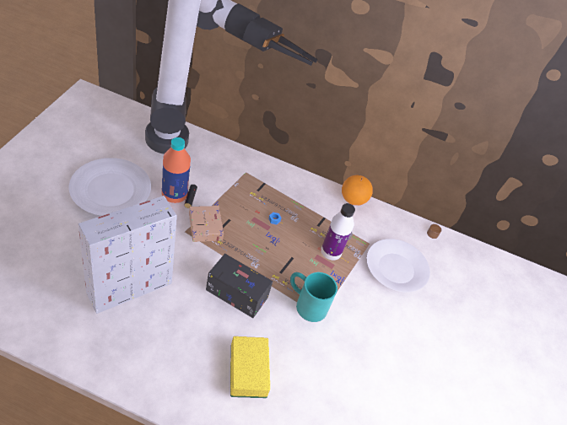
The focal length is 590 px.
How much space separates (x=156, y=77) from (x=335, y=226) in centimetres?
98.4

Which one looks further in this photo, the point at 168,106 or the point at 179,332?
the point at 168,106

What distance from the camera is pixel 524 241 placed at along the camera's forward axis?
6.189 ft

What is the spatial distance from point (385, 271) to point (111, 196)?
66.8cm

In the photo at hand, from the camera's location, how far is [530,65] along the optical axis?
59.17 inches

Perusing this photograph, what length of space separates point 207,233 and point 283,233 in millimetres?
189

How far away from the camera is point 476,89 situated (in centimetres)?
159.9

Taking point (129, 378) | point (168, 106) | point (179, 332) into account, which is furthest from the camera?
point (168, 106)

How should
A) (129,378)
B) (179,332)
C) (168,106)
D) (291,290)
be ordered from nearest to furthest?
1. (129,378)
2. (179,332)
3. (291,290)
4. (168,106)

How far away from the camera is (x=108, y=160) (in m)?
1.451

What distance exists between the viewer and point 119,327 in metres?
1.182

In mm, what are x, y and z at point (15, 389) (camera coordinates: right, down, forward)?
(-905, 597, 1986)

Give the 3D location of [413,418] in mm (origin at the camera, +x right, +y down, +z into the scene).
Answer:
(255, 406, 1172)

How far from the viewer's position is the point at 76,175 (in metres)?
1.400

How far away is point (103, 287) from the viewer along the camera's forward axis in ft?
3.736

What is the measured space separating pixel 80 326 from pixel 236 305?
316 mm

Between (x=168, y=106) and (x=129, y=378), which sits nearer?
(x=129, y=378)

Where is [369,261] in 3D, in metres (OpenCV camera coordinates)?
(0.202, 0.116, 1.391)

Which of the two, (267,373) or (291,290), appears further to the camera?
(291,290)

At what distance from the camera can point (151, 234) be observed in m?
1.101

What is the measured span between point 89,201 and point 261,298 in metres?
0.476

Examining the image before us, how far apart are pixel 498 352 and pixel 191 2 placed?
3.284ft

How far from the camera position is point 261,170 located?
1547mm
